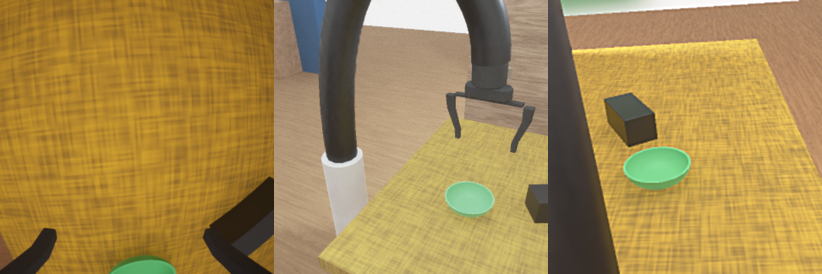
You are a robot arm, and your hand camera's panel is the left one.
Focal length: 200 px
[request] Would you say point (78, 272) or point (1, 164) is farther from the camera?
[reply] point (78, 272)
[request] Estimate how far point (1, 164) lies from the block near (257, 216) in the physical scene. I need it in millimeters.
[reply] approx. 280 mm
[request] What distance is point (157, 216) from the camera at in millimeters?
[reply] approx. 201 mm
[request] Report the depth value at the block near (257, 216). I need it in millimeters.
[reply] approx. 181 mm
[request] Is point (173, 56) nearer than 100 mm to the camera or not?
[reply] no
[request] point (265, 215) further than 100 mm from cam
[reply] yes
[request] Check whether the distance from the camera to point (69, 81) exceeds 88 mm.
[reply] yes
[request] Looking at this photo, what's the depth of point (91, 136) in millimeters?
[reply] approx. 171 mm
